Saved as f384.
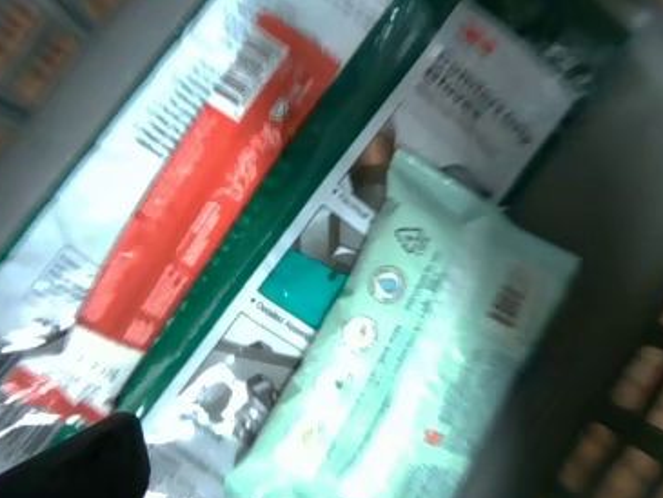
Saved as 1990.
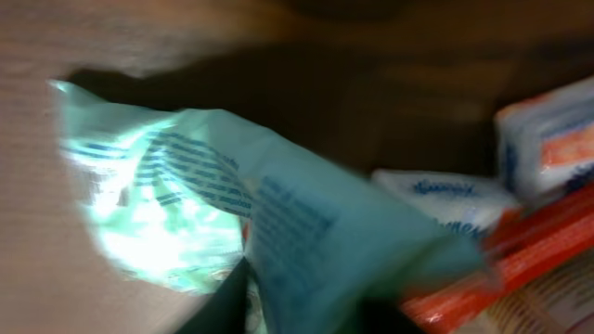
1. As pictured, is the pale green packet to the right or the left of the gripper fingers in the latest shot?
left
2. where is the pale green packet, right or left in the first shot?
right
